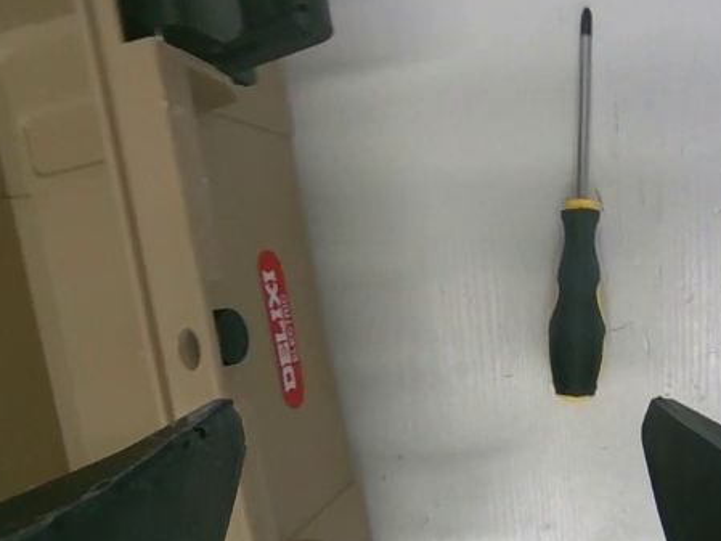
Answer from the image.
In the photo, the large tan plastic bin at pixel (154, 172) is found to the left of the gripper.
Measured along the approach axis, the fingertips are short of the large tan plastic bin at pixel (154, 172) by 0.102m.
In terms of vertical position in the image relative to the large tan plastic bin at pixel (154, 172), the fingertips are further down.
